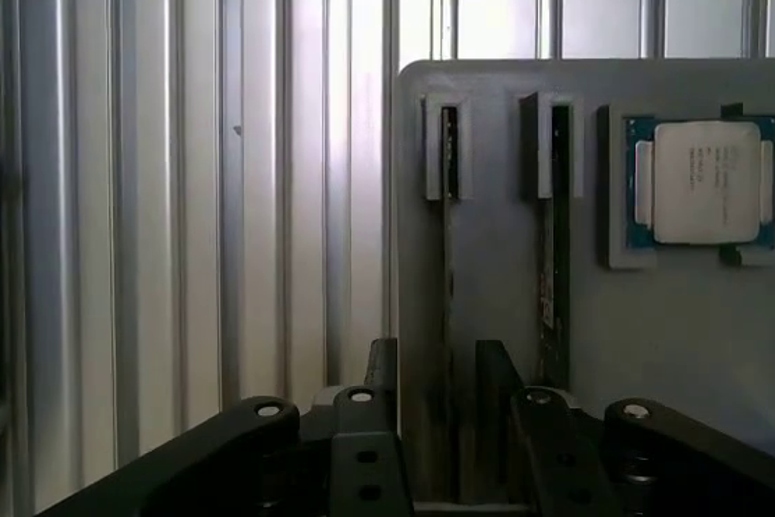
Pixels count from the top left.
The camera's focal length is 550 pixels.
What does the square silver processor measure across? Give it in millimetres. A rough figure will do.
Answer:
~38 mm
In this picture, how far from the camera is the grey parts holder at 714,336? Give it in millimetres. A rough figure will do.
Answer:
~204 mm
